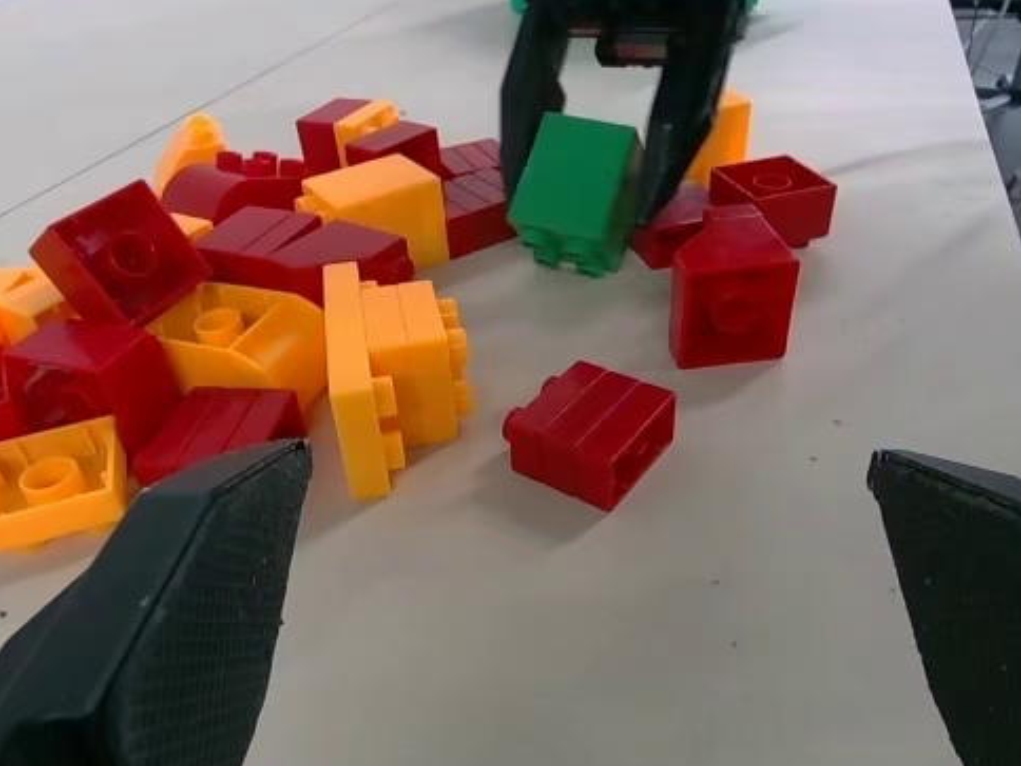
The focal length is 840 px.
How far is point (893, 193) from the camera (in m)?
0.322
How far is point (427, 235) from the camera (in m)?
0.282
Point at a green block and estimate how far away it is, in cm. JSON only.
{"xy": [579, 186], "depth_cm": 26.4}
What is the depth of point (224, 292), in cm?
23.6
